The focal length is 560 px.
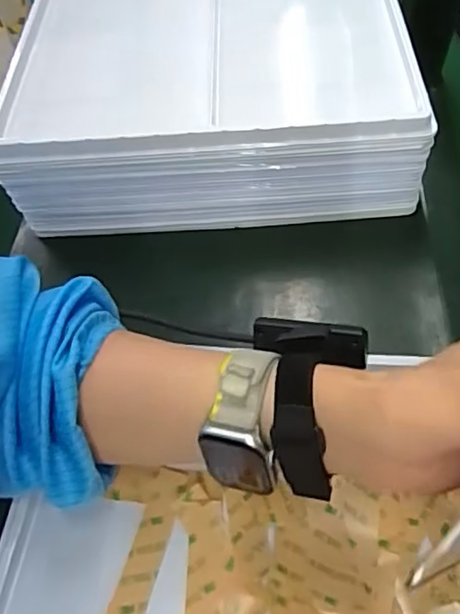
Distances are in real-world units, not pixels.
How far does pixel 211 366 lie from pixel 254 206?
0.17 meters

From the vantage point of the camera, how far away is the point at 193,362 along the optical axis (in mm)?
337

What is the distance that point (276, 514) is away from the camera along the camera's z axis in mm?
373

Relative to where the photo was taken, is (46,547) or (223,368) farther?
(46,547)

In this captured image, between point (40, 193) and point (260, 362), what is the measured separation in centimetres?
23.0

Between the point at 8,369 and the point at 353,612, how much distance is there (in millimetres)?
220

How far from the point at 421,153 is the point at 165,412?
246 mm

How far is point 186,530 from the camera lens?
38.6 centimetres

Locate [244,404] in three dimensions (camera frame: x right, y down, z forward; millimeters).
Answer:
(8, 44, 314)

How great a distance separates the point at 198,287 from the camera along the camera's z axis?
22.48 inches

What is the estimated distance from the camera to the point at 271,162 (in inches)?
15.71

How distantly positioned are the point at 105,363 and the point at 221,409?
0.252ft

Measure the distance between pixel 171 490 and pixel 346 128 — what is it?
257mm

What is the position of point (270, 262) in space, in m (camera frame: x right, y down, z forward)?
(0.040, -0.047, 0.553)

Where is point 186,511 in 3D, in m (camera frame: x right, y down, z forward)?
(-0.024, 0.112, 0.388)

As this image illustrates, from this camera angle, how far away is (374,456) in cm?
30.1

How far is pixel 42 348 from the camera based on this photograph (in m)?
0.35

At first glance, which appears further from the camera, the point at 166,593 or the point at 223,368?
the point at 166,593

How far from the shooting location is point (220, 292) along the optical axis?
0.57 m

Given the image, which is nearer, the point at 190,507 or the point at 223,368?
the point at 223,368

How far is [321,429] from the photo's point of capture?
0.996 ft
